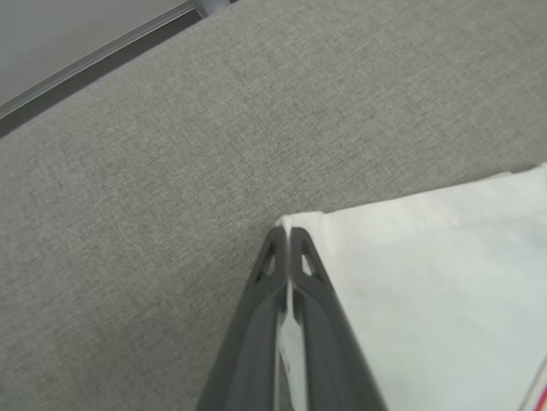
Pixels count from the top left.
[request] Report the depth value at the spot at 87,117. Use a full sentence.
[reply] The spot at 87,117 appears at a camera distance of 12.8 cm.
[request] Report the depth value at the spot at 241,6. Use a full sentence.
[reply] The spot at 241,6 appears at a camera distance of 14.1 cm.
[request] Report the depth value at the spot at 146,370. Use a full sentence.
[reply] The spot at 146,370 appears at a camera distance of 10.8 cm.
[request] Report the depth value at the spot at 182,261. Use a full sentence.
[reply] The spot at 182,261 appears at a camera distance of 11.6 cm.
[request] Report the depth value at the spot at 489,353. Use a full sentence.
[reply] The spot at 489,353 appears at a camera distance of 10.3 cm.
[request] Report the depth value at the spot at 378,99. Use a full sentence.
[reply] The spot at 378,99 appears at a camera distance of 12.9 cm.
